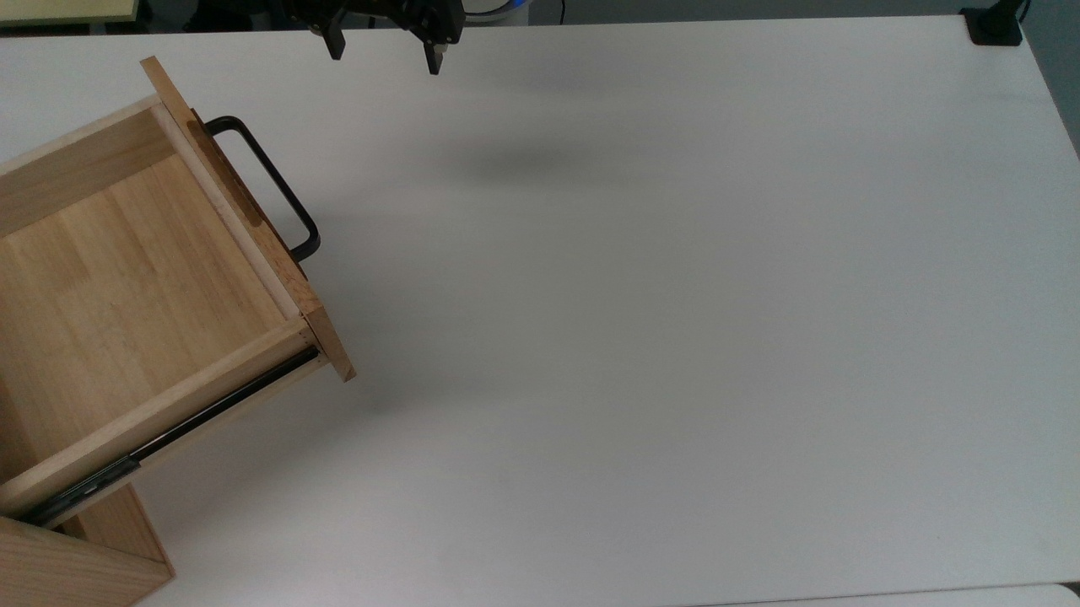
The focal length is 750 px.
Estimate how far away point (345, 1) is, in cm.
59.5
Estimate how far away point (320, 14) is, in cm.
62.5
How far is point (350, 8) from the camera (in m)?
0.614
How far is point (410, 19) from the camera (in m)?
0.606
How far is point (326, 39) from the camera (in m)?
0.654
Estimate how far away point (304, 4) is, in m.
0.633
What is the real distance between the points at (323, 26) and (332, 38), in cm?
1.4
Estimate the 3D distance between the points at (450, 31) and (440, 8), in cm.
2.5
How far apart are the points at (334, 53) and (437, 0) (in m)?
0.136
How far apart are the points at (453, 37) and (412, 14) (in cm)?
3.7
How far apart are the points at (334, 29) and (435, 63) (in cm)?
9.4
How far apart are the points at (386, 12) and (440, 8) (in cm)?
4.5
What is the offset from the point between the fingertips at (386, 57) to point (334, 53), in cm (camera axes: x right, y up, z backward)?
-4.5, 0.2, 0.7
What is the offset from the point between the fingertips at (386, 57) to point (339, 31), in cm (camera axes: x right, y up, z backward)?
-4.1, 2.1, 0.6
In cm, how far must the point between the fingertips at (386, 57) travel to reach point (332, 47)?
4.7
